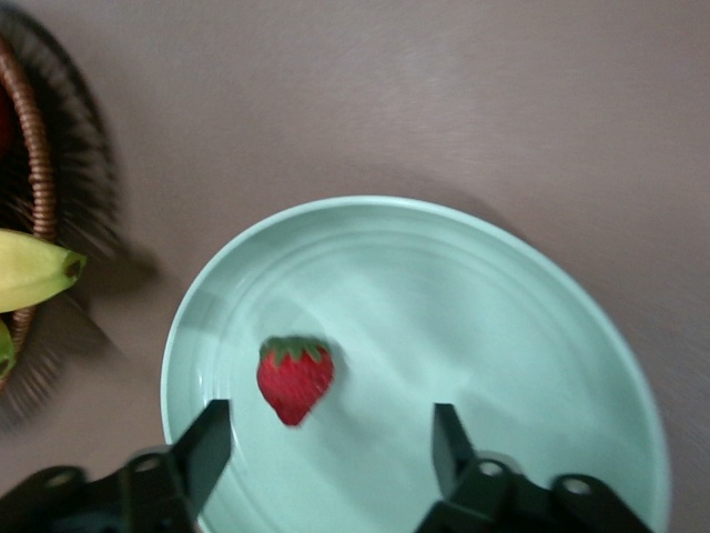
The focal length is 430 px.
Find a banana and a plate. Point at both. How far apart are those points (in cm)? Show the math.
Banana: pixel (33, 270), depth ≈ 16.4 cm
Plate: pixel (466, 322), depth ≈ 16.8 cm
Difference across the image ≈ 16.9 cm
Depth difference = 16.8 − 16.4 = 0.4 cm
Straight-line distance = √(difference across the image² + depth difference²) = √(16.9² + 0.4²) = 16.9 cm
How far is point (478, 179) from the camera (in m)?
0.163
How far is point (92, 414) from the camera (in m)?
0.252
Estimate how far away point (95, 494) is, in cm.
10.6
